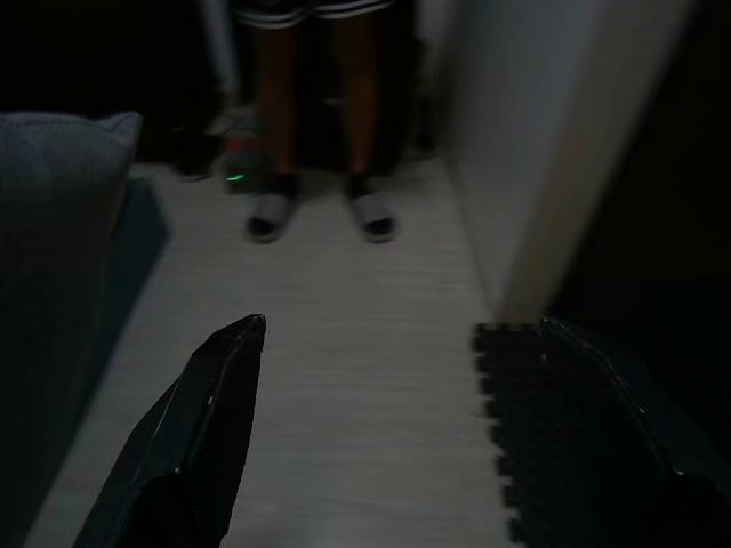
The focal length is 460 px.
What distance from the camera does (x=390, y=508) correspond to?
804mm

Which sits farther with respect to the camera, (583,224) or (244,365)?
(583,224)

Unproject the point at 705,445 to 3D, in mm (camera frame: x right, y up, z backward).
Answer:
(50, -26, -68)

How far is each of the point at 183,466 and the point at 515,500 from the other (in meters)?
0.820

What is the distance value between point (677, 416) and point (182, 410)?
0.079 meters

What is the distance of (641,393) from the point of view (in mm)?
77

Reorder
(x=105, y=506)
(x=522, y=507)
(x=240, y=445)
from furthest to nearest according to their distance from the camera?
(x=522, y=507) → (x=240, y=445) → (x=105, y=506)

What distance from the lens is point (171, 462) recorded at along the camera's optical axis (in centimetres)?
6.7

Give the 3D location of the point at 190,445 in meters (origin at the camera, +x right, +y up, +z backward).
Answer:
(-0.026, -0.027, -0.070)

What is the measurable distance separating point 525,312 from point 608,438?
904 millimetres

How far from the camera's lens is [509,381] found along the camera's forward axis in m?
0.904

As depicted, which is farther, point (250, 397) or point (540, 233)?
point (540, 233)

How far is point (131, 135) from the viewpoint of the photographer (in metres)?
0.264

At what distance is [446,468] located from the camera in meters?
0.837

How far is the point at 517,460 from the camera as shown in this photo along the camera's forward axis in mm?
795

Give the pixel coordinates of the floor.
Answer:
(342,344)

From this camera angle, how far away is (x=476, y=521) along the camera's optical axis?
2.567 feet

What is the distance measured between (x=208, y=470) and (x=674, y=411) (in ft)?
0.247
